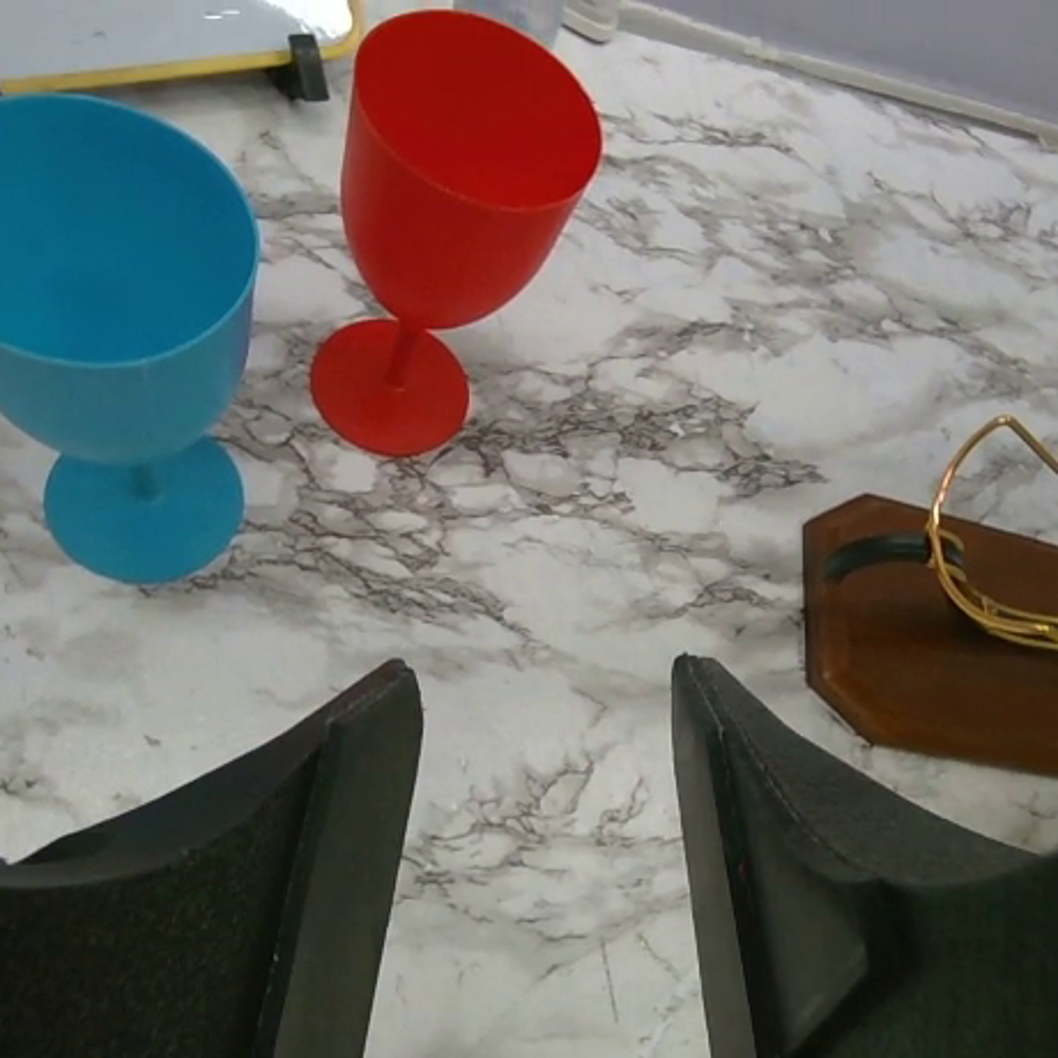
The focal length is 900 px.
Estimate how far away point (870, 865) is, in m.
0.064
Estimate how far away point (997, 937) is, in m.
0.042
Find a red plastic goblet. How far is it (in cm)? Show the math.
Location: (474, 132)
Opposite edges: (344, 222), (549, 251)
Span in the image = sqrt((549 - 344)^2 + (251 - 222)^2) = 207 px
Physical span: about 7.0 cm
Depth = focal length * physical span / span in the image = 900 * 7.0 / 207 = 30.4 cm
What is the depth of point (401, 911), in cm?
34.3
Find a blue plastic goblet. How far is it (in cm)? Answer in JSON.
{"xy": [77, 240], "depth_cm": 26.6}
